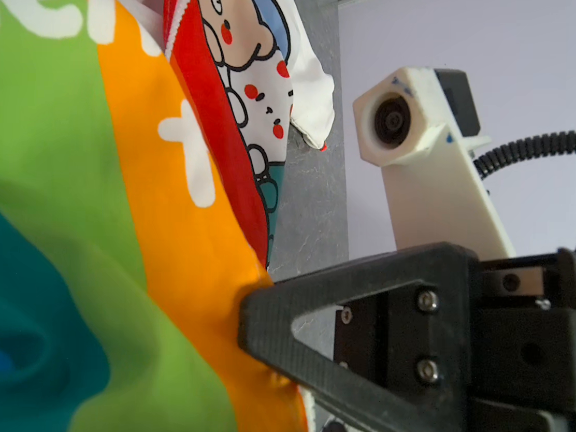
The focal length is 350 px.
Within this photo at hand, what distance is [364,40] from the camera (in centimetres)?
75.9

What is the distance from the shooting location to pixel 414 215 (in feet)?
0.515

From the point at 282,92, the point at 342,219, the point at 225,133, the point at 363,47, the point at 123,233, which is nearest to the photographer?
the point at 123,233

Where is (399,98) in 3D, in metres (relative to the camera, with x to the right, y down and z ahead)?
(0.046, -0.045, 0.150)

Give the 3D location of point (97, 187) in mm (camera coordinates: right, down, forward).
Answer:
(-48, -6, 87)

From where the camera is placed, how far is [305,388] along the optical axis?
99 millimetres

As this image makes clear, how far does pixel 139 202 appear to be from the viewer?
9.1 cm

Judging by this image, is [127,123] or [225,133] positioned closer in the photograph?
[127,123]

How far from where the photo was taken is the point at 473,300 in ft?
0.407

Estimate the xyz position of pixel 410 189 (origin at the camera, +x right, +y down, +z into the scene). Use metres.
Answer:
(0.053, -0.010, 0.157)

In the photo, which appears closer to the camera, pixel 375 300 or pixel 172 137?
pixel 172 137

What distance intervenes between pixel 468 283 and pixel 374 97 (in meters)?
0.083

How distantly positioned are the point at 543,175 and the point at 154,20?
0.675 meters

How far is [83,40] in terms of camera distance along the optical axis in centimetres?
9.0

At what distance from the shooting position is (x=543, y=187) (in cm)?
62.9

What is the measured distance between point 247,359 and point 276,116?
196 mm

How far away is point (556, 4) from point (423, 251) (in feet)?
2.464

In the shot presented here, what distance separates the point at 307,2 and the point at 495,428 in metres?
0.557

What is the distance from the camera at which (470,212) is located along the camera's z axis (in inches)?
5.59

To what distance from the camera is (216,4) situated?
0.242 m

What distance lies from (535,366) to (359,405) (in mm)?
55

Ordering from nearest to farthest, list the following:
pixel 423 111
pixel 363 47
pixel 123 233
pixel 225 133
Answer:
pixel 123 233 → pixel 423 111 → pixel 225 133 → pixel 363 47

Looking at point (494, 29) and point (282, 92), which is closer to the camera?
point (282, 92)
